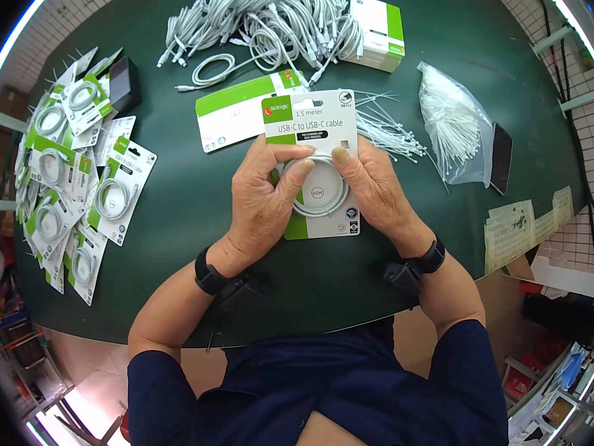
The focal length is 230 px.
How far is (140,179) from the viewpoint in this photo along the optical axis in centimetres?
32.5

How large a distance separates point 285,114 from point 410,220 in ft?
0.611

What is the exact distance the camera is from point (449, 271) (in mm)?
268

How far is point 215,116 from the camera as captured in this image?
0.331 metres

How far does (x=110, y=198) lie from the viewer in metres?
0.316

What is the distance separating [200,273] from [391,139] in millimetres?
344

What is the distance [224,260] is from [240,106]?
243 millimetres

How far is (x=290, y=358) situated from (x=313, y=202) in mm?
214

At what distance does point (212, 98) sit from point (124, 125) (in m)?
0.191

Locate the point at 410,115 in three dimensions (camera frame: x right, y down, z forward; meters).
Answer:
(0.204, -0.195, 0.343)

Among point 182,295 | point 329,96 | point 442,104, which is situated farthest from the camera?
point 442,104

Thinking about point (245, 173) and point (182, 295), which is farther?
point (182, 295)

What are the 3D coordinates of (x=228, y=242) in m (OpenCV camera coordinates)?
(-0.080, 0.023, 0.258)

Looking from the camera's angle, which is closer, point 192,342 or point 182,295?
point 182,295

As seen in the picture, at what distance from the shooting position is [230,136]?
1.077ft

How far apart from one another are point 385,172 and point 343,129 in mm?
65

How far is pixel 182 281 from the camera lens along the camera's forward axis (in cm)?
26.3

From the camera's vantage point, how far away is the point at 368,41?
0.288m

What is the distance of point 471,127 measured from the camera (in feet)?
1.074

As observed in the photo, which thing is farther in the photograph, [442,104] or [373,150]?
[442,104]

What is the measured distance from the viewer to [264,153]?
21.7cm

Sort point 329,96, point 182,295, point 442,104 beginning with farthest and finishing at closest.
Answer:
point 442,104
point 182,295
point 329,96

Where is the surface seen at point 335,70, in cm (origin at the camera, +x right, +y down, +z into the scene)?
(6.7, -28.0, 34.7)
